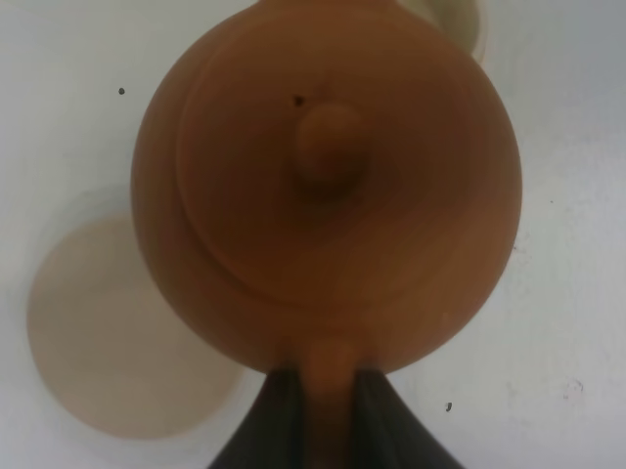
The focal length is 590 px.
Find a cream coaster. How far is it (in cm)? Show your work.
Location: (118, 333)
Edges: (51, 252), (184, 430)
Apparent span = sqrt((184 - 51)^2 + (430 - 252)^2) = 222 px
Real span ≈ 10.6 cm
Depth = focal length * real span / apparent span = 590 * 10.6 / 222 = 28.2 cm
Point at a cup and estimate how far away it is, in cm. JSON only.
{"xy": [455, 15], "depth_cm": 24.9}
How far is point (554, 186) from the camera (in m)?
0.25
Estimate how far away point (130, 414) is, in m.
0.29
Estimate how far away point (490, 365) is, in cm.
26.5
